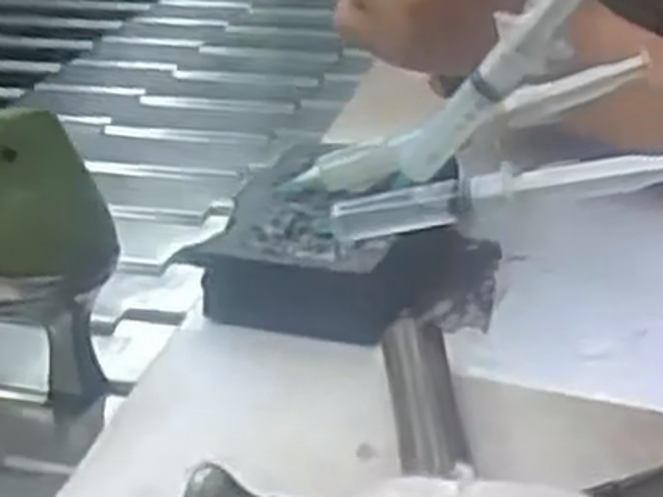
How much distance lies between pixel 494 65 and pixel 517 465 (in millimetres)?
160

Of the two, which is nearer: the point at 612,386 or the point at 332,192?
the point at 612,386

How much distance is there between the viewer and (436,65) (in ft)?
1.939

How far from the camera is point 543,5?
45.3cm

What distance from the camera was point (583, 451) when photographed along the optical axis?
0.418 meters

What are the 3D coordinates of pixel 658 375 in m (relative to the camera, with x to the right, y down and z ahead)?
(0.128, 0.050, 0.458)

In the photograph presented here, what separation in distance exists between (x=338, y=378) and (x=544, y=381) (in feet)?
0.262

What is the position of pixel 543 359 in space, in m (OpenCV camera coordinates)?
(0.084, 0.044, 0.470)

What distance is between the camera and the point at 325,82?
96.0cm

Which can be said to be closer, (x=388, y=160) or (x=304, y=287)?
(x=304, y=287)

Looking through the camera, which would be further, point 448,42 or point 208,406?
point 448,42

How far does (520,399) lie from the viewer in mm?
442

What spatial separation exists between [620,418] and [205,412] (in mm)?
152

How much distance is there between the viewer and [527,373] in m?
0.461

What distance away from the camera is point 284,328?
0.491 m

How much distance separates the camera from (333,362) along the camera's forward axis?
47.5 cm

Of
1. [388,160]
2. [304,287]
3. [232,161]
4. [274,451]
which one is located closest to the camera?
[274,451]

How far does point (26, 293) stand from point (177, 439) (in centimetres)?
12.7

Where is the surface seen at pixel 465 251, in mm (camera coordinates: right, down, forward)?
(62, 2, 547)

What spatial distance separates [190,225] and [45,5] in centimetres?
60.9

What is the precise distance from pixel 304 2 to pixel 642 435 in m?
0.821

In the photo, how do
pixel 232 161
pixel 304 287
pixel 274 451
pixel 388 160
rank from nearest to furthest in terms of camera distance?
pixel 274 451 < pixel 304 287 < pixel 388 160 < pixel 232 161

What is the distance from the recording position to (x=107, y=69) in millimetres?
1012
